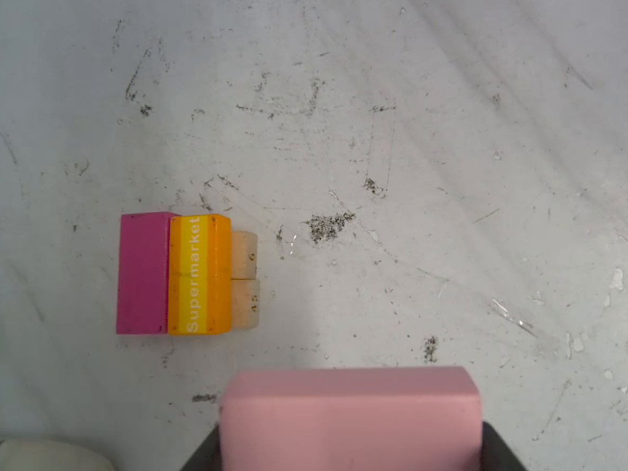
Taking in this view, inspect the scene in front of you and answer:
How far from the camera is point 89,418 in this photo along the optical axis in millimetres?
236

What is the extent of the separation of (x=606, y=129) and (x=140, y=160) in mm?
272

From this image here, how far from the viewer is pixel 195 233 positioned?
7.76 inches

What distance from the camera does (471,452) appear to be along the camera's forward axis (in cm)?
7.7

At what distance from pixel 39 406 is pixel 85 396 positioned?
0.034m

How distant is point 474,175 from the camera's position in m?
0.187

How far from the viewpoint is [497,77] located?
0.620 feet

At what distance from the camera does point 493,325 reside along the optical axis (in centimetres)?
17.6

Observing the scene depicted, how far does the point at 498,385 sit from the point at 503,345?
0.019m

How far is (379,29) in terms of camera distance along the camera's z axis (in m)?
0.211

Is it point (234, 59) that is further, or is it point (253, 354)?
point (234, 59)

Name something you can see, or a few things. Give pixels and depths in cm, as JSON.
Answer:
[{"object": "pink block", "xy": [351, 423], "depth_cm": 7.9}, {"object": "magenta bar", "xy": [142, 274], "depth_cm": 20.3}, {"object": "orange block", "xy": [200, 274], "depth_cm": 19.4}, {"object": "bare table", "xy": [573, 147], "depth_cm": 17.4}]

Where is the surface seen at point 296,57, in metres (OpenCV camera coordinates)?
(-0.009, -0.101, 0.224)

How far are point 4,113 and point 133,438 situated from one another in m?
0.228

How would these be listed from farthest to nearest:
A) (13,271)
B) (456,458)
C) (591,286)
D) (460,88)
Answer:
1. (13,271)
2. (460,88)
3. (591,286)
4. (456,458)

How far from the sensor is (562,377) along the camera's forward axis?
0.164 meters

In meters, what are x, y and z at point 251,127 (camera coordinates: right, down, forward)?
(-0.037, -0.061, 0.227)

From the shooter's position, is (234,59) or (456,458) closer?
(456,458)
